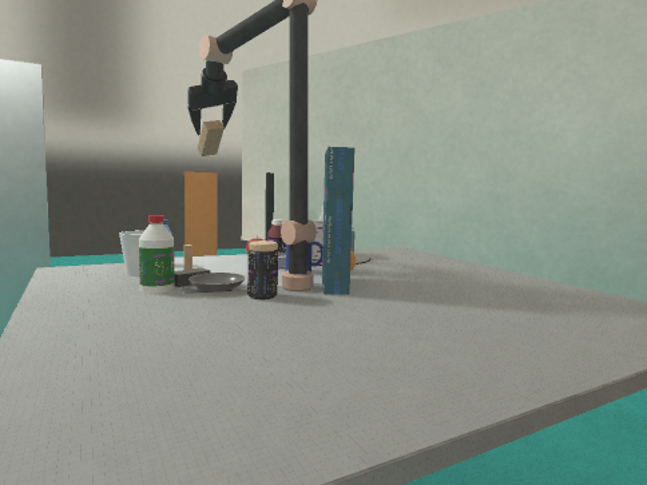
So how far away from us is the bottle at (157, 258) in this picture?
(A) 631.0 cm (B) 173.8 cm (C) 91.2 cm (D) 331.2 cm
(C)
So how far away from us is the bowl at (217, 279) in this picture?
(A) 42.0 cm (B) 100.7 cm (C) 65.0 cm (D) 27.1 cm
(B)
So how far away from us is the jar at (262, 270) in this picture?
(A) 149.6 cm (B) 87.7 cm
(B)
So how far away from us is the box at (337, 219) in this picture?
(A) 169.4 cm (B) 312.3 cm (C) 91.9 cm
(C)
So how far away from us is the spot at (260, 262) in this picture?
(A) 87.5 cm (B) 21.8 cm (C) 43.6 cm
(A)
